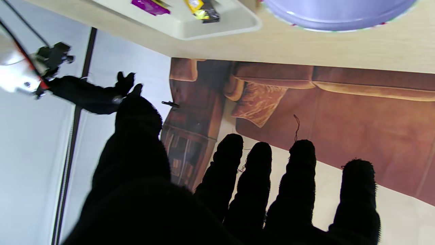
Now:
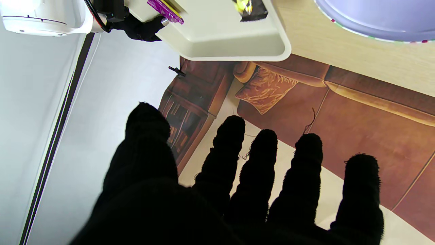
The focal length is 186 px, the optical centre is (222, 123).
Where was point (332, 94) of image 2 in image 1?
[323, 92]
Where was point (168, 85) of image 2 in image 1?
[165, 120]
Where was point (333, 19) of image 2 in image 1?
[294, 24]
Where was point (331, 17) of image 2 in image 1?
[292, 22]
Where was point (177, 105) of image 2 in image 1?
[177, 137]
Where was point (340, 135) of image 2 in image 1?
[342, 130]
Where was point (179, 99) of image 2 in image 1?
[178, 131]
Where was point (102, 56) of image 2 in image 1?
hidden
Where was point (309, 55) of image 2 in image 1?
[289, 61]
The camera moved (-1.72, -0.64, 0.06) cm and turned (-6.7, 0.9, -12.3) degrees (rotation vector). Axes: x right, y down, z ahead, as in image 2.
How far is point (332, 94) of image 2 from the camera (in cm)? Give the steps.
Same point in image 1: (323, 92)
Lens distortion: small
Without the rotation = (323, 92) rotated by (6.7, -0.9, 12.3) degrees = (328, 92)
Shift in x = 328 - 332 = -4 px, too small to triangulate
Estimated depth ≈ 71.3 cm
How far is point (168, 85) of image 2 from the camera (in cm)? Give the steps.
Same point in image 1: (165, 120)
Lens distortion: small
Without the rotation = (165, 120) rotated by (6.7, -0.9, 12.3) degrees = (165, 86)
Shift in x = 165 - 168 = -3 px, too small to triangulate
Estimated depth ≈ 100.3 cm
